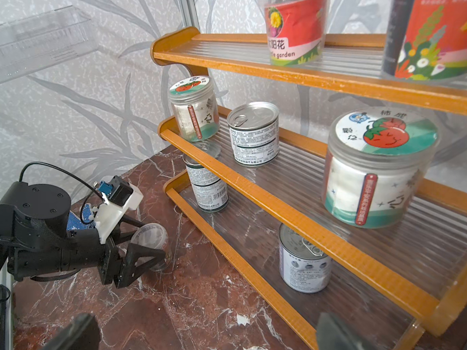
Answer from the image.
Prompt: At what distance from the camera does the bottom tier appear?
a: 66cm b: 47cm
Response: b

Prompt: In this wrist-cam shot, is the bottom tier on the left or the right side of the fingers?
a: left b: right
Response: b

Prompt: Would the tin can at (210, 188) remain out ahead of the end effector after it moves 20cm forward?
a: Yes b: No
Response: a

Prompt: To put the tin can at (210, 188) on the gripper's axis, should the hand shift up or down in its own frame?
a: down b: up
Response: a

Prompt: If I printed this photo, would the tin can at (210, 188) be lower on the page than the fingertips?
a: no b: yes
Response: a

